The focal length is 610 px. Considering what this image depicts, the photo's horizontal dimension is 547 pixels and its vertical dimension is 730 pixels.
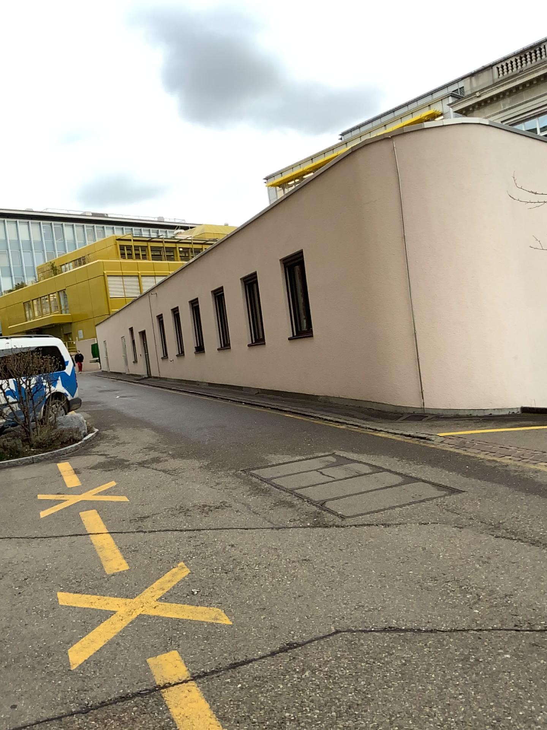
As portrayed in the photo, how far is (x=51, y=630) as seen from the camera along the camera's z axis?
319 cm

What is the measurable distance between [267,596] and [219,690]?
886 mm

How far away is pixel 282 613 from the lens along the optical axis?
10.3 feet

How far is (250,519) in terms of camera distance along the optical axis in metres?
4.78

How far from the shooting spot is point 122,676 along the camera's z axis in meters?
2.67

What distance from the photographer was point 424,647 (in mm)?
2703

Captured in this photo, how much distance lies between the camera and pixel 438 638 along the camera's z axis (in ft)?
9.07

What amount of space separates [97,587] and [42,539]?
116 cm

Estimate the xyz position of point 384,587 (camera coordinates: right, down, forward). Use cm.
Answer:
(62, 127, 335)

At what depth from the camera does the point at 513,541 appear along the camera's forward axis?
3855 mm

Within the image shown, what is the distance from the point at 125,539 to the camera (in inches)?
176

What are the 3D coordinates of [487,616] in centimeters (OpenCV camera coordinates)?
(104, 126, 294)

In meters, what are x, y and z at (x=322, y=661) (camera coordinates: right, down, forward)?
(0.22, 1.34, 2.66)

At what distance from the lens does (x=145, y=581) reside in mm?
3750
